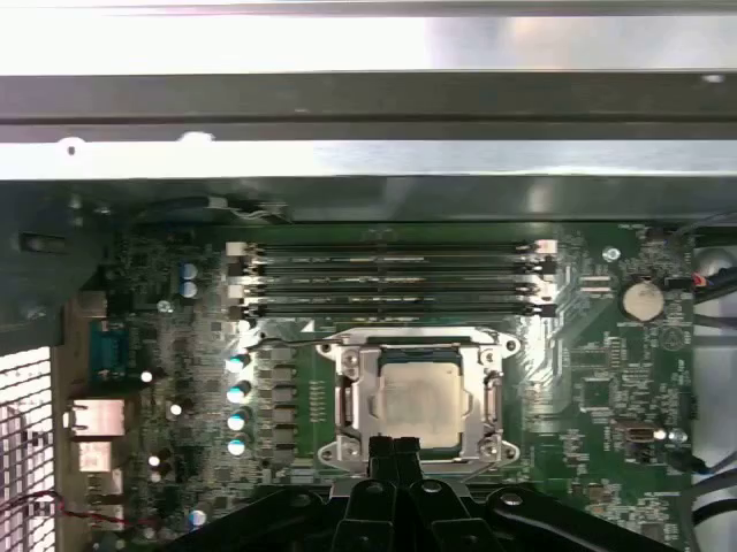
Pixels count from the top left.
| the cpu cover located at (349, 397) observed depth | 22.8 cm. |
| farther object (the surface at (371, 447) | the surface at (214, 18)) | The surface at (214, 18). |
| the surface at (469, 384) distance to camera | 22.6 cm. |
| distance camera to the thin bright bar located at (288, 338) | 23.2 cm. |
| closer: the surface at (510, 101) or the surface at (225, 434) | The surface at (510, 101). |
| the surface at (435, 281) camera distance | 23.1 cm. |
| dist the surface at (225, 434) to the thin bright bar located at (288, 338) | 5.9 cm. |
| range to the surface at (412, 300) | 23.1 cm. |
